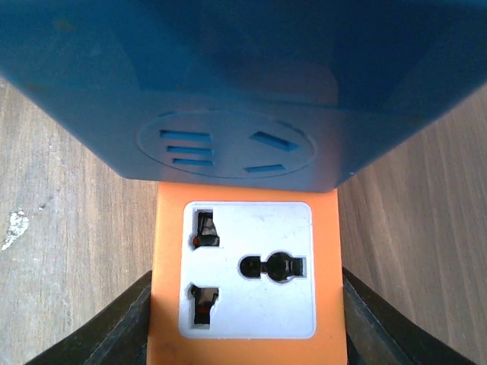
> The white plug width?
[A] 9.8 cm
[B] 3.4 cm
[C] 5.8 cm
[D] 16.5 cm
[B]
